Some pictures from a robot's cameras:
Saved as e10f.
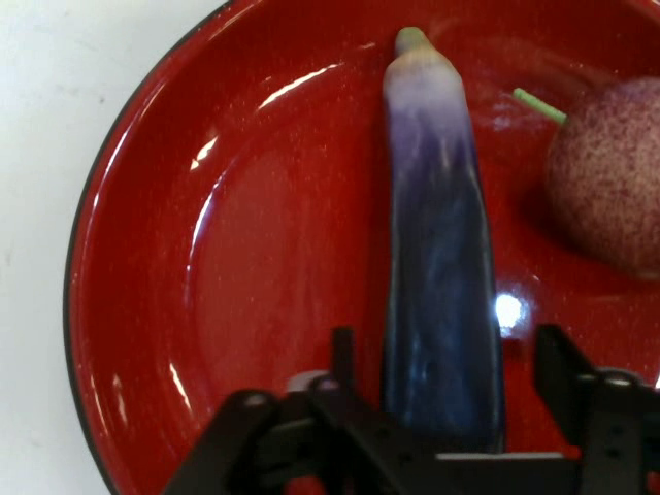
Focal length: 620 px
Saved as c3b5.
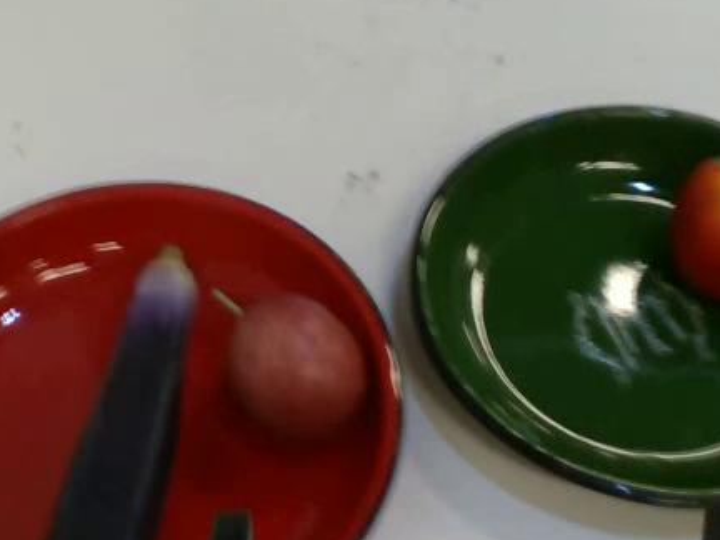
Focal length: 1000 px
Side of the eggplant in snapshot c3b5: left.
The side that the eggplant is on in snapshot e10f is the right.
